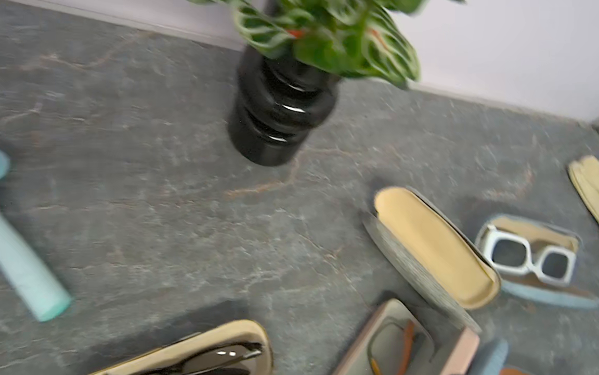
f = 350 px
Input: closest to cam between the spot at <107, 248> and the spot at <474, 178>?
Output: spot at <107, 248>
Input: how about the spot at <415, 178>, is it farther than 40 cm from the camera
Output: yes
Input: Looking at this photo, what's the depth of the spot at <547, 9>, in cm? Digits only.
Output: 49
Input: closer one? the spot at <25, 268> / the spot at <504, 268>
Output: spot at <25, 268>
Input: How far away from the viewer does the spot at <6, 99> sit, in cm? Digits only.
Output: 33
